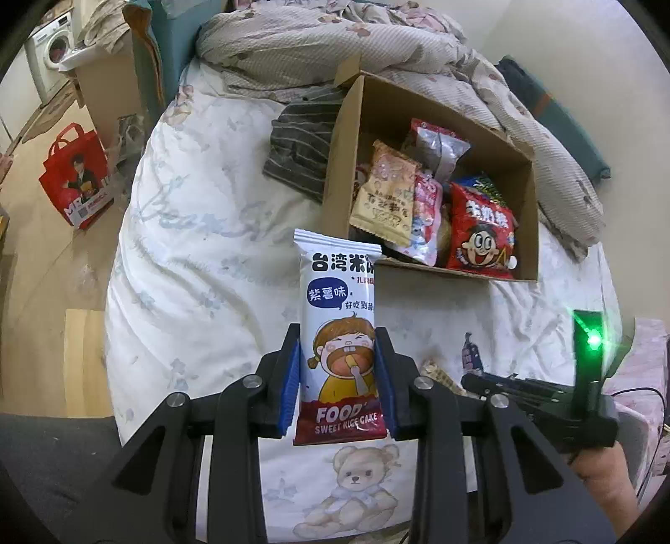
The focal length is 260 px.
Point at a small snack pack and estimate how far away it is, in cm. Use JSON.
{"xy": [340, 409], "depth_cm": 9.2}
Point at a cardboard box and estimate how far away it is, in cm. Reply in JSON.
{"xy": [377, 110], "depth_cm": 25.3}
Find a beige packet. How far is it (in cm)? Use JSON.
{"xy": [385, 201], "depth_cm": 22.5}
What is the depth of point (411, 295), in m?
0.30
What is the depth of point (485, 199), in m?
0.26
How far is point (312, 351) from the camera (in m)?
0.10
